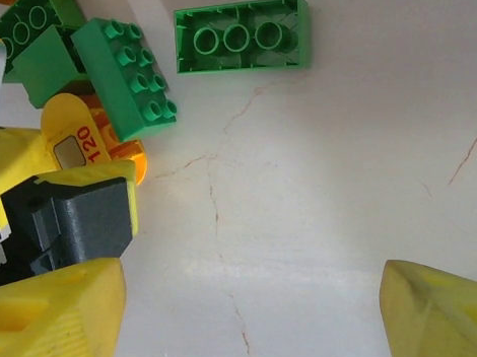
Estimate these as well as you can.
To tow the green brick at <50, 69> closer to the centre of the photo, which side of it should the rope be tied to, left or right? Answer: Right.
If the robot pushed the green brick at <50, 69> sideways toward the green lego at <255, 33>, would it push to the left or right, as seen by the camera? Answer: Right.
